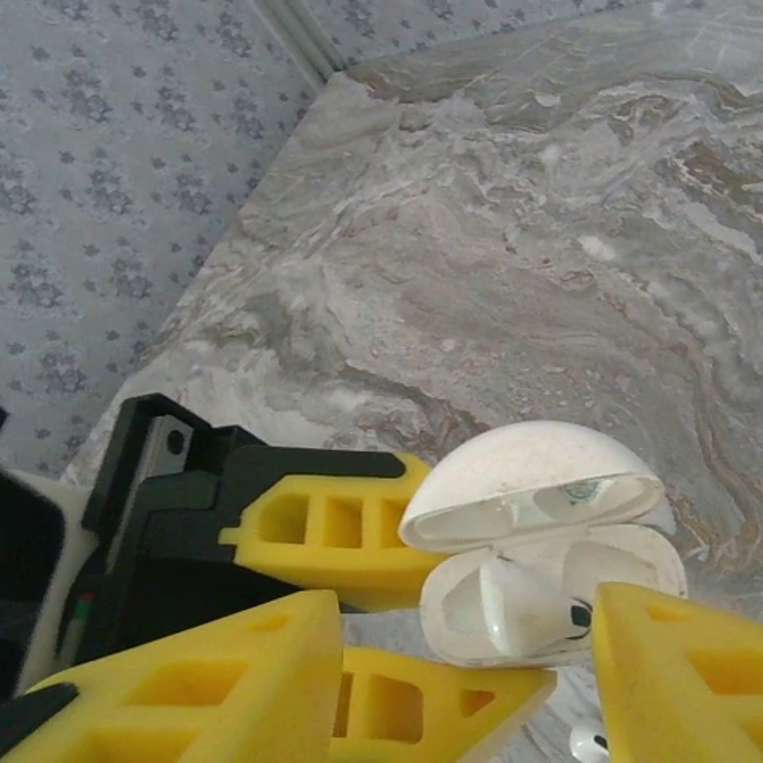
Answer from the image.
Q1. If this picture were projected onto a screen, which side would the earbud @ (525, 608) be on for the audience in front: right or left?
(A) right
(B) left
A1. (A) right

Q2. If a spotlight crossed the photo starting at the left edge, would it light the earbud @ (525, 608) after or before lighting the centre?
(A) after
(B) before
A2. (A) after

